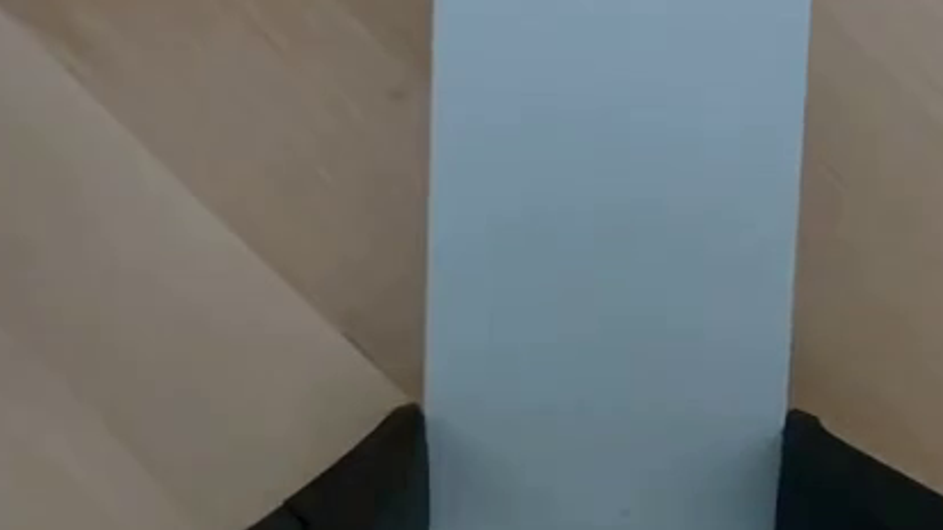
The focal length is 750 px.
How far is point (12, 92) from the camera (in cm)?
14.6
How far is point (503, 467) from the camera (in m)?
0.099
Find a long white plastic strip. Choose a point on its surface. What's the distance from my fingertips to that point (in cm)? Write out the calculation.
Where the fingertips would meet: pixel (596, 444), depth ~ 10.9 cm
Long white plastic strip: pixel (624, 7), depth ~ 9.5 cm
Ahead = object depth - fingertip depth = 9.5 - 10.9 = -1.4 cm
Right of the fingertips ~ 0.2 cm
Down from the fingertips ~ -5.8 cm
Total distance = sqrt(ahead**2 + right**2 + down**2) = sqrt((-1.4)**2 + 0.2**2 + (-5.8)**2) = 6.0 cm
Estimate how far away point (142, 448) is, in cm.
14.3
